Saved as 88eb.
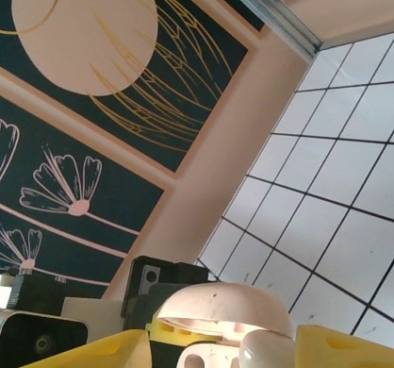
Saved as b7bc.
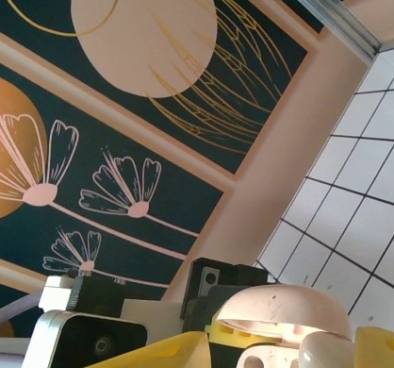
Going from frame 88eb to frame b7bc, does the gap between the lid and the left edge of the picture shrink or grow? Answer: Grow.
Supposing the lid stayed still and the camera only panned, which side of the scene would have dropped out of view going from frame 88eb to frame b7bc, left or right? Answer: Right.
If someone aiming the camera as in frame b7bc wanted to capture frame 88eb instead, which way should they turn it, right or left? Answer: Right.
